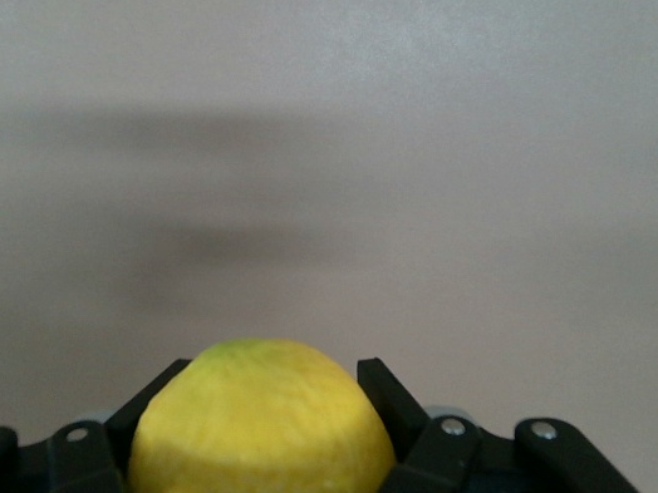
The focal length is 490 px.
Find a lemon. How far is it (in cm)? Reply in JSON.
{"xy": [263, 417], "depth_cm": 9.5}
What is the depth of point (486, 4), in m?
0.34
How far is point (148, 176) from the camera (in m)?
0.37
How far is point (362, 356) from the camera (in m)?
0.40
